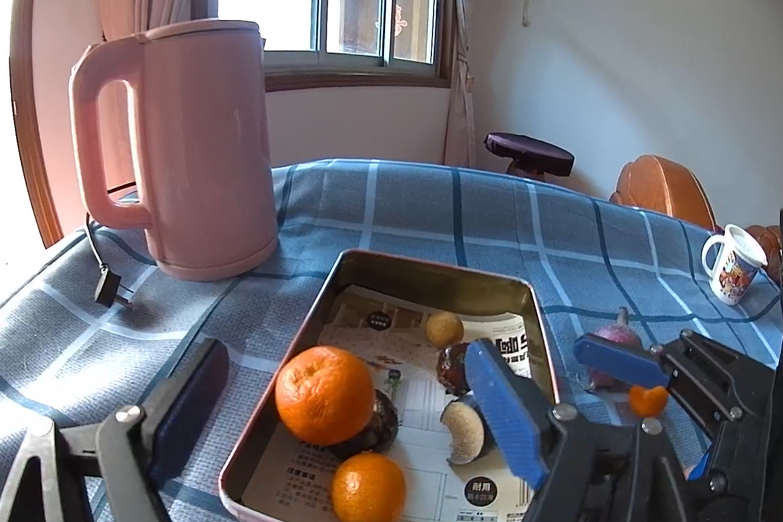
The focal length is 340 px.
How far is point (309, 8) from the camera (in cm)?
116.5
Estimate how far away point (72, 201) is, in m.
0.72
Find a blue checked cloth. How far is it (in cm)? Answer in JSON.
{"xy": [76, 342], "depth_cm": 20.2}
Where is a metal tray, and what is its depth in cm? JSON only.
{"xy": [433, 272], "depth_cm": 25.0}
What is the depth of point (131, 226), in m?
0.26
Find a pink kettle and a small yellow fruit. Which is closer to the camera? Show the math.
Pink kettle: at (198, 149), depth: about 25.0 cm
Small yellow fruit: at (445, 329), depth: about 22.2 cm
Comparison: 22.2 < 25.0
Closer to the camera: small yellow fruit
